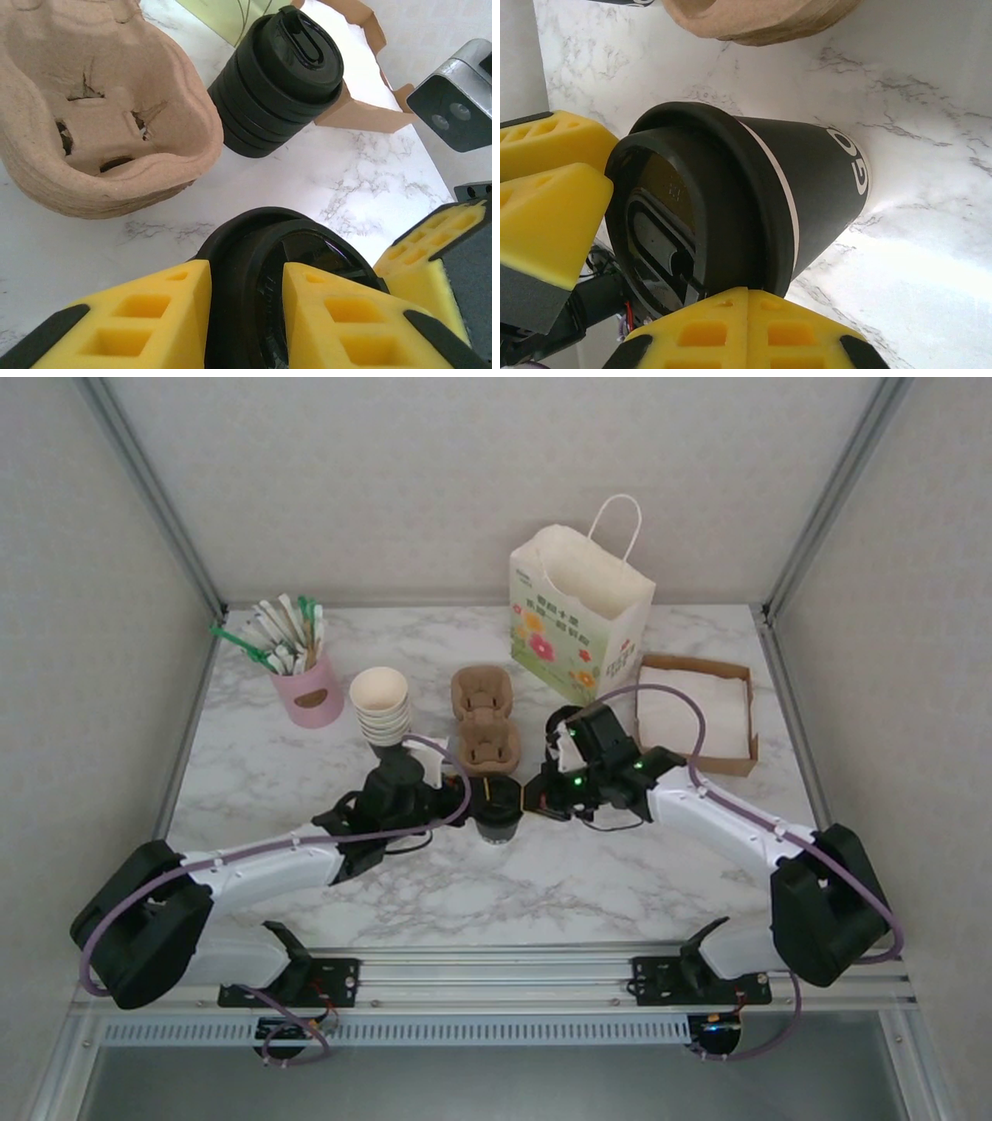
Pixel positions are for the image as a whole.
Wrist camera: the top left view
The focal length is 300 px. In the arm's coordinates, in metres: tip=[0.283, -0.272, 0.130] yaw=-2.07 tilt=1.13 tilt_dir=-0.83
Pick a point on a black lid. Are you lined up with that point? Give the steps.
Black lid: pixel (307, 257)
Going straight down, the gripper lands at: (247, 276)
Offset right in the picture ≈ 0.027 m
Offset up in the picture ≈ 0.011 m
Picture right, in the arm's axes = (cos(yaw), sin(yaw)) = (cos(-2.07), sin(-2.07)) = (-0.479, -0.878)
Picture up, in the arm's axes = (-sin(yaw), cos(yaw)) = (0.878, -0.479)
Move = offset right × picture right + offset up × picture up = 0.027 × (-0.479, -0.878) + 0.011 × (0.878, -0.479) = (-0.003, -0.029) m
New position = tip + move = (0.283, -0.272) + (-0.003, -0.029) = (0.280, -0.301) m
Length of the move = √((-0.003)² + (-0.029)²) = 0.029 m
Lined up (within 0.02 m)? 0.029 ≥ 0.02, so no
